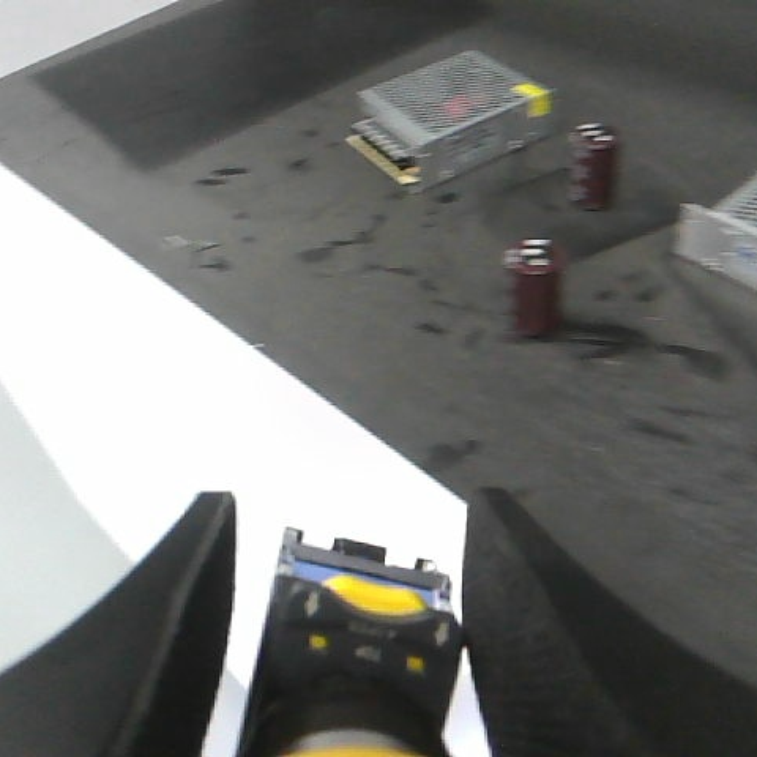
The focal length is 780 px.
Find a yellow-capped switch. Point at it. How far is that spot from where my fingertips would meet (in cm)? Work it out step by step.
Where the fingertips would meet: pixel (351, 549), depth ≈ 12.0 cm
Yellow-capped switch: pixel (360, 630), depth ≈ 10.6 cm
Ahead = object depth − fingertip depth = 10.6 − 12.0 = -1.4 cm
Right of the fingertips ≈ 0.1 cm
Down from the fingertips ≈ 0.7 cm
Distance = √(ahead² + right² + down²) = √((-1.4)² + 0.1² + 0.7²) = 1.6 cm
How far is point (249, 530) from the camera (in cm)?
37.6
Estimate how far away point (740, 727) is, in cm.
6.2
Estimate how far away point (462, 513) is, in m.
0.352
